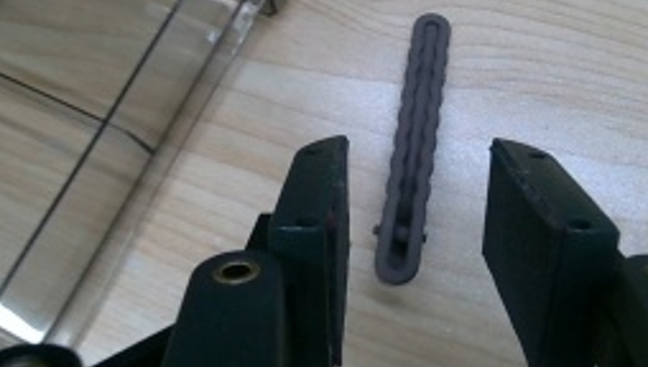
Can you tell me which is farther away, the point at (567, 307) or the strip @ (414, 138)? the strip @ (414, 138)
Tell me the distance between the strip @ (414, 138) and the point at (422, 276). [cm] 3.6 centimetres
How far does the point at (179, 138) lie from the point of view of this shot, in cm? 16.0 centimetres
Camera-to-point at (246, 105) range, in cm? 16.1 centimetres
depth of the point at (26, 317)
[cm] 15.0 centimetres
